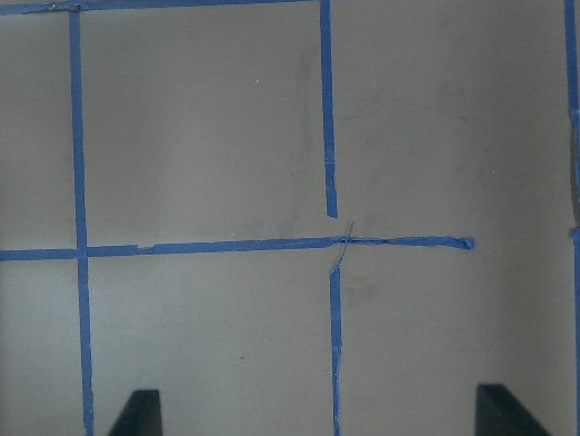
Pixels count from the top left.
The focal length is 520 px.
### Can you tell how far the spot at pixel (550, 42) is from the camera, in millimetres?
506 mm

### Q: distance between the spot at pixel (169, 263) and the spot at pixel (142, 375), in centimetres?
11.5 cm

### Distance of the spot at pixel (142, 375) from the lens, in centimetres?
50.7 cm

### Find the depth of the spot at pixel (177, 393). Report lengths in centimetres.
50.9 cm

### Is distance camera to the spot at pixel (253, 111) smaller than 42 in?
yep

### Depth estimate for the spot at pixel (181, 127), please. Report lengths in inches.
19.7 in

